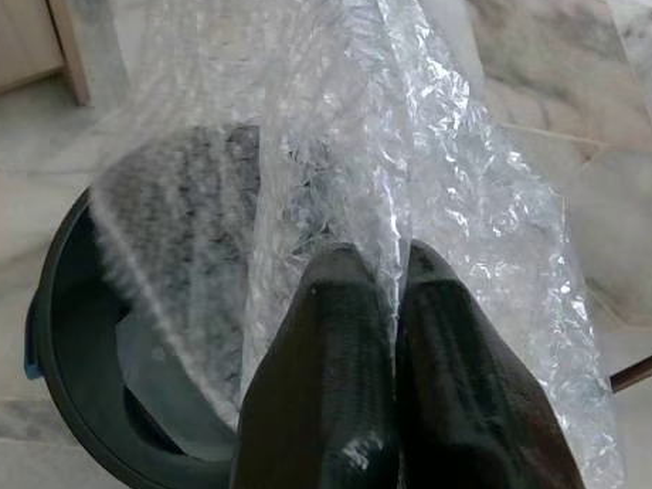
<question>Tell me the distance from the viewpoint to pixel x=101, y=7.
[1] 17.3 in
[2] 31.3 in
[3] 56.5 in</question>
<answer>2</answer>
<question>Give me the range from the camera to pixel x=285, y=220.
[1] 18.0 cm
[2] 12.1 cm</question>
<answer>2</answer>
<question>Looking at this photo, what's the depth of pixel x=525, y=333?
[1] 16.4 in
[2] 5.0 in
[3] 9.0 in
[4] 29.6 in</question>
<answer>2</answer>
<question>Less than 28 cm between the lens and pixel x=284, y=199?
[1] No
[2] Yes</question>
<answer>2</answer>
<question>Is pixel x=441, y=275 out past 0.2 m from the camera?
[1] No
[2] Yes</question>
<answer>1</answer>
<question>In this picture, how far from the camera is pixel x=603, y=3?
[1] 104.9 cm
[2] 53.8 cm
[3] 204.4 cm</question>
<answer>1</answer>
